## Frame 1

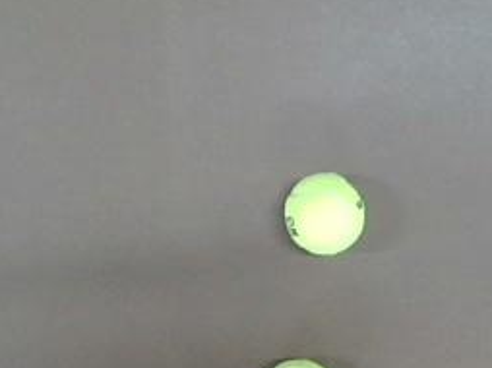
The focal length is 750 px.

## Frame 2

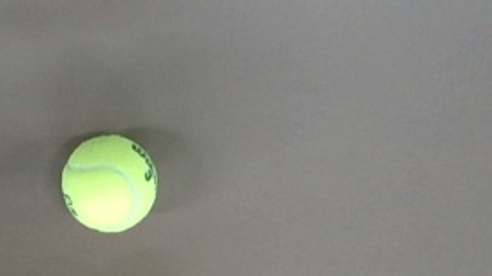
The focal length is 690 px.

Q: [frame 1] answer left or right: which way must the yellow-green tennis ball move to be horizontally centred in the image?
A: Left
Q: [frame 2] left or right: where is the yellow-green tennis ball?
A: Left
